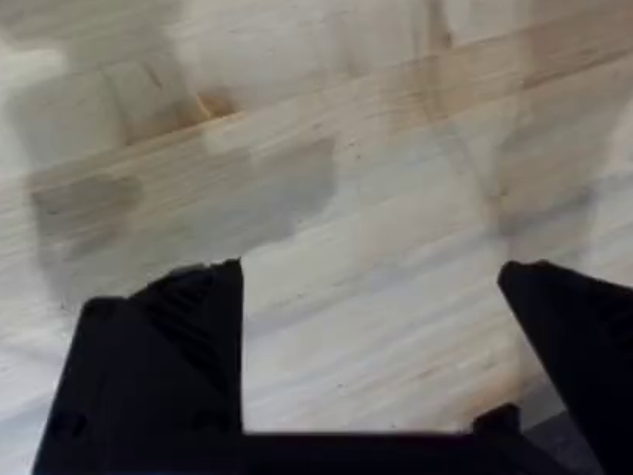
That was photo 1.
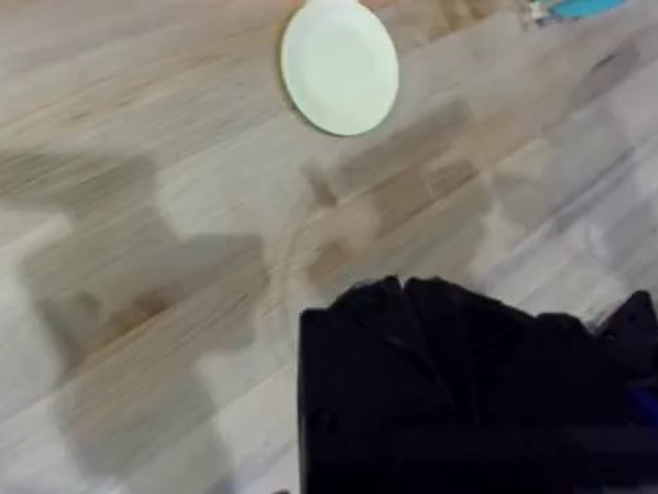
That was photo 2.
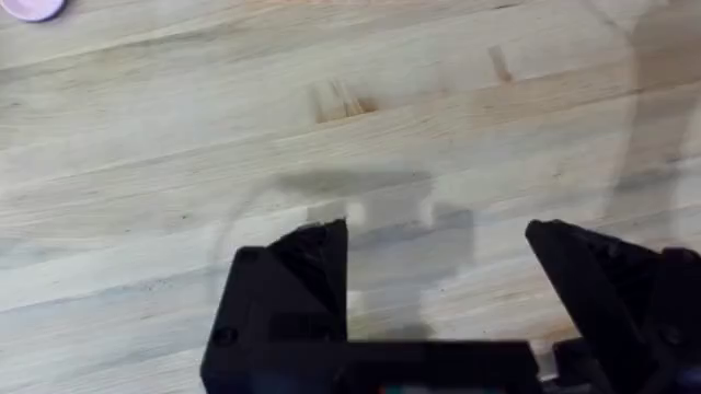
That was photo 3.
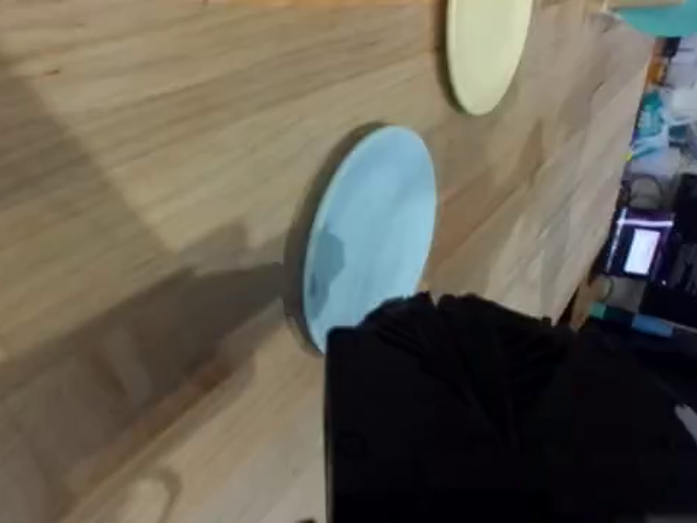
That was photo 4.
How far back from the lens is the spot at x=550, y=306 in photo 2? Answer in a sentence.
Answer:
That's 577 mm.
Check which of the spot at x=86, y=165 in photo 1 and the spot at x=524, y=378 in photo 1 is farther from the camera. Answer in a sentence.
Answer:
The more distant is the spot at x=524, y=378 in photo 1.
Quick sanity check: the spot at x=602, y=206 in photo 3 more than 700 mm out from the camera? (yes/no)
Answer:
no
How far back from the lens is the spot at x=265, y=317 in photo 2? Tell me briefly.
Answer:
399 mm or so.
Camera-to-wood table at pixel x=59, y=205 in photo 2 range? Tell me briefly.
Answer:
Approximately 322 mm.
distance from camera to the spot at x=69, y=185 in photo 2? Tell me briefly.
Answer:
Estimated at 325 mm.
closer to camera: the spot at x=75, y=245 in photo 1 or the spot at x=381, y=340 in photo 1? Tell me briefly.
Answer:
the spot at x=75, y=245 in photo 1
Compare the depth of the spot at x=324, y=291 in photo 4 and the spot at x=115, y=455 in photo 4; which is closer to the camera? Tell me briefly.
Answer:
Closer: the spot at x=115, y=455 in photo 4
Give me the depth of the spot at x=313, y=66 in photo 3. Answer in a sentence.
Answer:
It's 474 mm away.
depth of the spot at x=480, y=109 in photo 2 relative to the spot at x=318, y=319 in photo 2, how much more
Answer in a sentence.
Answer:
I'd say 354 mm.
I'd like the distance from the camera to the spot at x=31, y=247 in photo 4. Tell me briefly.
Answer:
124 mm, roughly.
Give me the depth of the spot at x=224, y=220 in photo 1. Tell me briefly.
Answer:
Close to 373 mm.
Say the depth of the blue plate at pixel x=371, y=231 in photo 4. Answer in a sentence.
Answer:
That's 256 mm.
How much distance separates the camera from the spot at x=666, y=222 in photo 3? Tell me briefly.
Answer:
Maybe 483 mm.
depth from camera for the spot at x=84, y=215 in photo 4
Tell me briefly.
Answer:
Somewhere near 134 mm.
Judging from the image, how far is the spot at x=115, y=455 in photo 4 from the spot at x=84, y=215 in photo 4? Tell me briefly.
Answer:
Estimated: 78 mm.
